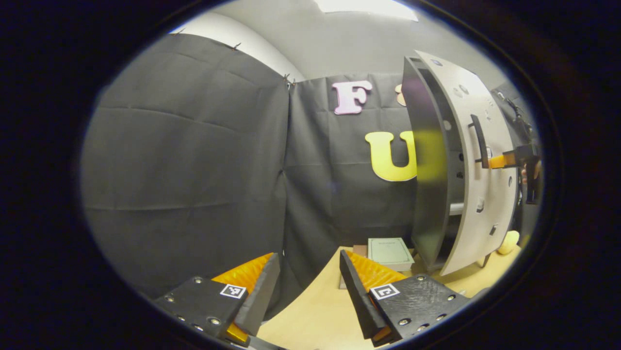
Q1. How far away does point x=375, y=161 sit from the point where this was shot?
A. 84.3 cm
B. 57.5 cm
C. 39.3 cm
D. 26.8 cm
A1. A.

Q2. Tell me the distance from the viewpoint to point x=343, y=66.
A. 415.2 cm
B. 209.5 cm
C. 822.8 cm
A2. B.

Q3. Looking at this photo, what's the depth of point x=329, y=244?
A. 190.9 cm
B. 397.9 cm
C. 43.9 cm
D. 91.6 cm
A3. D.

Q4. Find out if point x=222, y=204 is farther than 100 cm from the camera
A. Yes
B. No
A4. B.

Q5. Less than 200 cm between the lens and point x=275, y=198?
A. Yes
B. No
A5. A.

